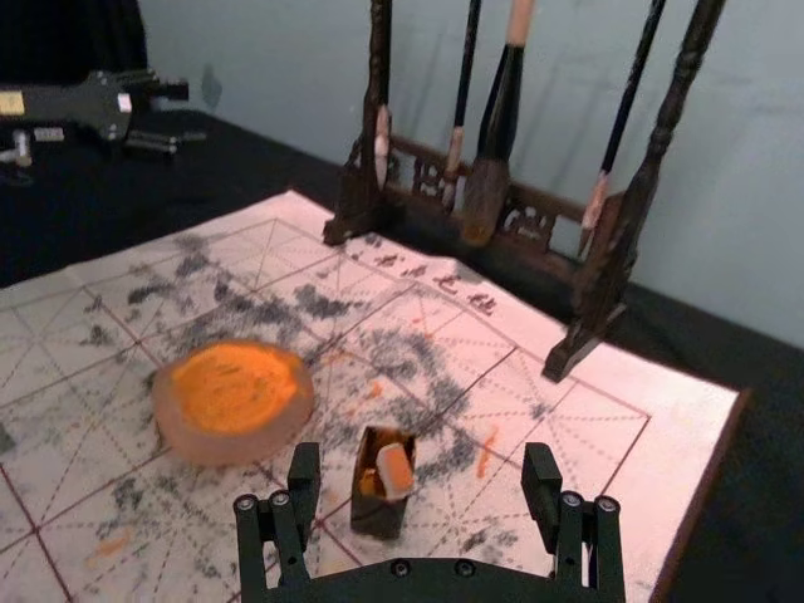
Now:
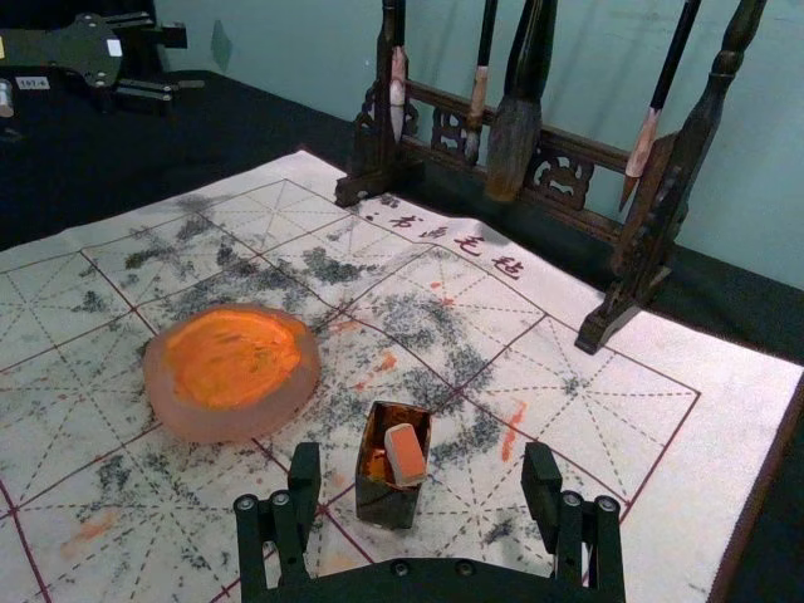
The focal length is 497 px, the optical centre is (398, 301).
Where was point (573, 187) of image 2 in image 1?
[538, 234]
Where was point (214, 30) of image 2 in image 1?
[204, 74]
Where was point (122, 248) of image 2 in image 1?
[123, 284]
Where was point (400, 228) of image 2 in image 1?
[383, 266]
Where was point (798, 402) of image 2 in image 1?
[731, 424]
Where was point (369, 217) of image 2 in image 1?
[355, 256]
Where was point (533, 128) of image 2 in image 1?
[502, 184]
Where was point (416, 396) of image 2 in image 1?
[401, 421]
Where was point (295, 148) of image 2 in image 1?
[285, 189]
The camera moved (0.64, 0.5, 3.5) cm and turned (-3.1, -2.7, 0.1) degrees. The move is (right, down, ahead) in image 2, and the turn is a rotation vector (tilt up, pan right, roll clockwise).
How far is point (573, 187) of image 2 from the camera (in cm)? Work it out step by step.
Same point in image 1: (538, 234)
Lens distortion: small
With the camera's turn undone = (538, 234) rotated by (3.1, 2.7, -0.1) degrees = (565, 205)
Disparity in y = 205 − 187 = 18 px
Pixels from centre = 205 − 301 = -96 px
Depth = (focal length × move down − pixels from centre × move ahead) ÷ disparity = (497 × 0.5 − (-96) × 3.5) ÷ 18 = (248.5 − (-336)) ÷ 18 = 584.5 ÷ 18 = 32.5 cm
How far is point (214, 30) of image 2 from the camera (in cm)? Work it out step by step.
Same point in image 1: (204, 74)
Lens distortion: small
With the camera's turn undone = (204, 74) rotated by (3.1, 2.7, -0.1) degrees = (225, 45)
Disparity in y = 45 − 30 = 15 px
Pixels from centre = 45 − 301 = -256 px
Depth = (focal length × move down − pixels from centre × move ahead) ÷ disparity = (497 × 0.5 − (-256) × 3.5) ÷ 15 = (248.5 − (-896)) ÷ 15 = 1144.5 ÷ 15 = 76.3 cm
